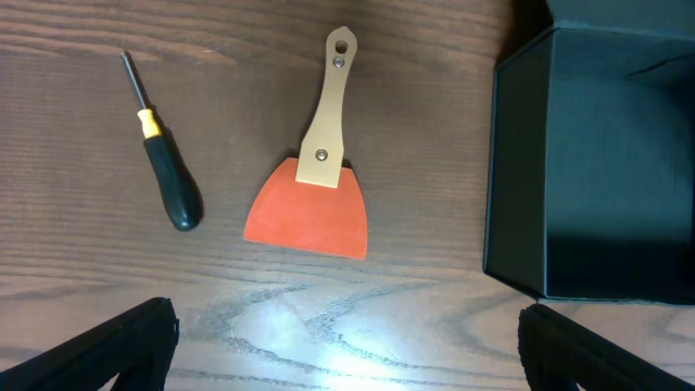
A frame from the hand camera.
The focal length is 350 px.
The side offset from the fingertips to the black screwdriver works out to 0.127 m to the left.
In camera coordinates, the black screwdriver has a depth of 0.265 m.
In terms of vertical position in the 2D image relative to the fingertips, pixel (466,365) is further down.
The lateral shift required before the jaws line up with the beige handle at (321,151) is 0.022 m to the left.
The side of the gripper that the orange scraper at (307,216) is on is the left.
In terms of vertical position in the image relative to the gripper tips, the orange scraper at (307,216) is further up.
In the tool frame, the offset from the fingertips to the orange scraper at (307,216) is 0.033 m to the left, 0.065 m down and 0.172 m forward.
